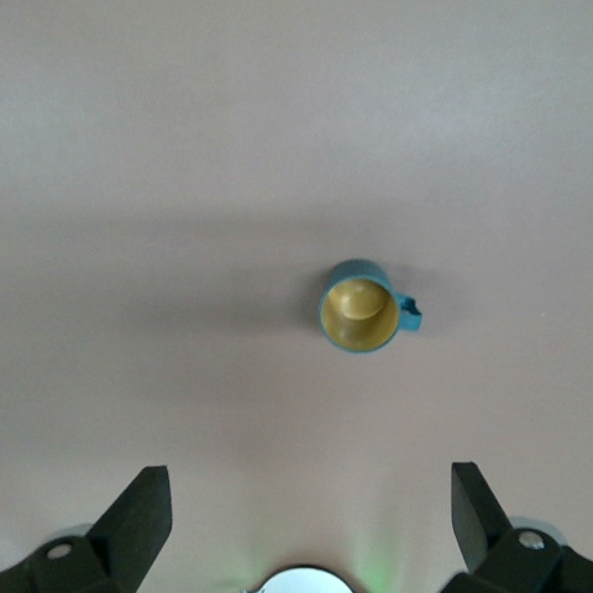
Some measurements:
**Question:** What is the forward (approach-axis) distance from the jaw tips to the handle located at 409,314? Measure in centimeters. Round it. Leave out the unit.
**Answer:** 33

**Question:** How far am I from the cup located at 362,314, measured at the fingertips? Measure in centimeters. Round it. Leave out the unit.
**Answer:** 41

**Question:** sideways + vertical offset from gripper axis to the handle located at 409,314
Measure in centimeters. Round it.
**Answer:** 8 to the right and 0 up

